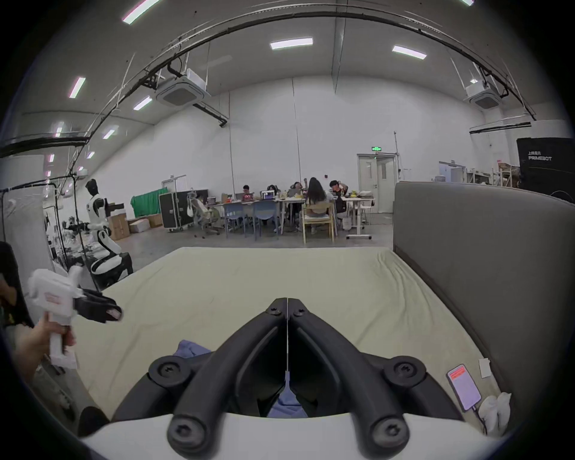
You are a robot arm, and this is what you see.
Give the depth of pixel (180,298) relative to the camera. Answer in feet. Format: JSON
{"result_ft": 2.4}
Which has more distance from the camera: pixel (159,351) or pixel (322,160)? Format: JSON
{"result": "pixel (322,160)"}
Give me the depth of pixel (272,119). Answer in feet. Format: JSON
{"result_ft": 17.8}
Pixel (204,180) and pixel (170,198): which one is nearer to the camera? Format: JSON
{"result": "pixel (170,198)"}
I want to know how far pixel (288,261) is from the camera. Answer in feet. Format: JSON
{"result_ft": 3.8}
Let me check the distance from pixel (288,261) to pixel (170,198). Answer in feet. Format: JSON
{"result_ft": 16.9}
